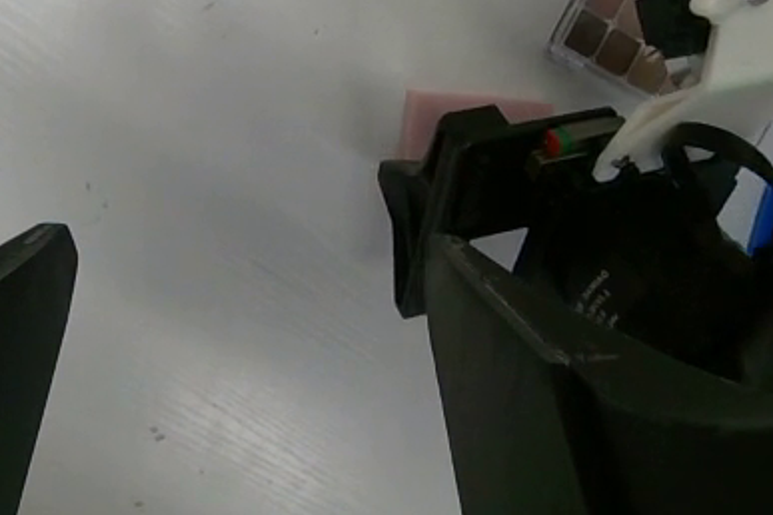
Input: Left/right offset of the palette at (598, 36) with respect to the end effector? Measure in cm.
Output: 16 right
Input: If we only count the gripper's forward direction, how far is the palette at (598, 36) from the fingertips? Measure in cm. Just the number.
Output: 21
